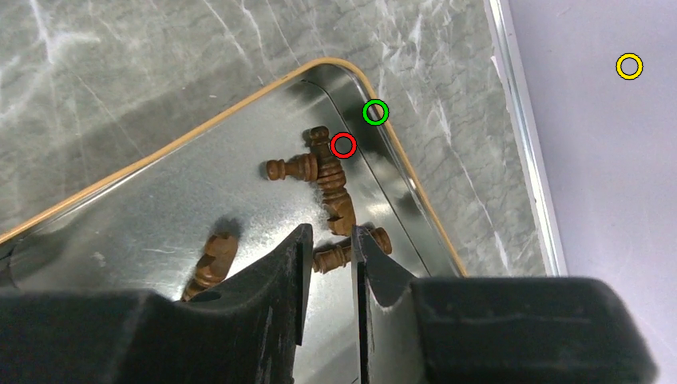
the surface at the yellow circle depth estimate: 9.2 inches.
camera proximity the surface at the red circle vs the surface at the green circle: The surface at the green circle.
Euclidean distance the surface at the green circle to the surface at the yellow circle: 7.7 inches.
